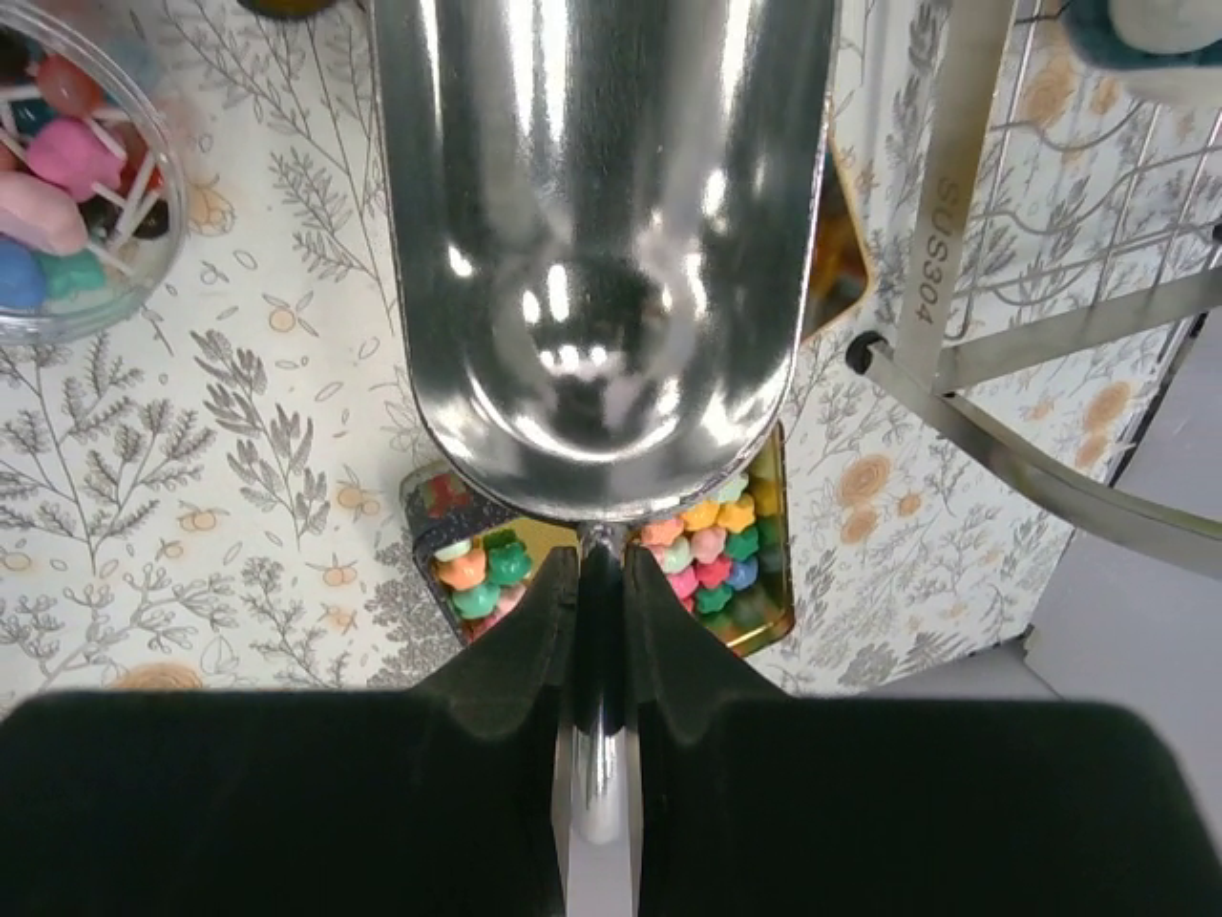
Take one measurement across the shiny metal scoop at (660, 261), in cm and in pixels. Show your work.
True size ≈ 6.0 cm
Endpoints: (400, 261), (806, 261)
Size in the image = 806 - 400 = 406 px
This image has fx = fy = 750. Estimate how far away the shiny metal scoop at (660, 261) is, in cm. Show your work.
Distance from the camera = focal length · true size / size in the image = 750 · 6.0 / 406 = 11.1 cm
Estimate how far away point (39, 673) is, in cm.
33.1
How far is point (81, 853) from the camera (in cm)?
3.0
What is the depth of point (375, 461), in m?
0.331
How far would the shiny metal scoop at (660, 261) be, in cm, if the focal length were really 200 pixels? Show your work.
Distance from the camera = focal length · true size / size in the image = 200 · 6.0 / 406 = 3.0 cm
